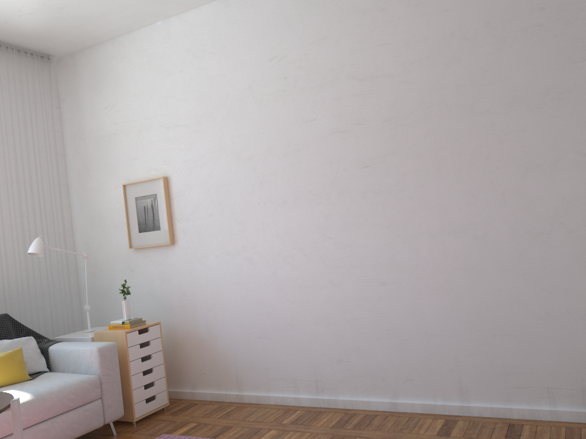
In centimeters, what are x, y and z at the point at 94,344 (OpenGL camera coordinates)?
(-128, -81, -347)

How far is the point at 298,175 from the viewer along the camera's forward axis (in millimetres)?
3631

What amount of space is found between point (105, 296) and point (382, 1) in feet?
10.3

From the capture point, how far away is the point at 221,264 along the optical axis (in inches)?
156

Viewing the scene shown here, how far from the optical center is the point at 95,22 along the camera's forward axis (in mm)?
4051

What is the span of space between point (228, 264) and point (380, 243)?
118 cm

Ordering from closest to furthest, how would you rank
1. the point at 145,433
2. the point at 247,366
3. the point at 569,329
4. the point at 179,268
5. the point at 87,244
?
the point at 569,329
the point at 145,433
the point at 247,366
the point at 179,268
the point at 87,244

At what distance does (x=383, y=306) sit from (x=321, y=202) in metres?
0.78

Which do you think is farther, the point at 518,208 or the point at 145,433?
the point at 145,433

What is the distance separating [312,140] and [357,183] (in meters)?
0.43

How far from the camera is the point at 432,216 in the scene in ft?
10.5

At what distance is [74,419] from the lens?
10.4 ft

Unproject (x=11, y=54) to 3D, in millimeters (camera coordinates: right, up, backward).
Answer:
(-2208, 1290, -4261)

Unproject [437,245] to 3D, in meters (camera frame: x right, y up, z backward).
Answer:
(0.86, -0.15, -3.20)

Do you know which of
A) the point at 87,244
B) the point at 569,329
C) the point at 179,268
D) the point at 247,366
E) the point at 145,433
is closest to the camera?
the point at 569,329

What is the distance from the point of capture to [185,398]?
13.5ft

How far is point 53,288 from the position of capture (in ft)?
14.3

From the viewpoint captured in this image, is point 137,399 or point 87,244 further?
point 87,244

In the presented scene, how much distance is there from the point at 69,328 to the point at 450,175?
3.29 m

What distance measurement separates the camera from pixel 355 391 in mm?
3474

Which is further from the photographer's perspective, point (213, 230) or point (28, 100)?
point (28, 100)

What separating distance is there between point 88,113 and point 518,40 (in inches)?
133

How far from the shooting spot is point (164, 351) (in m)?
4.24
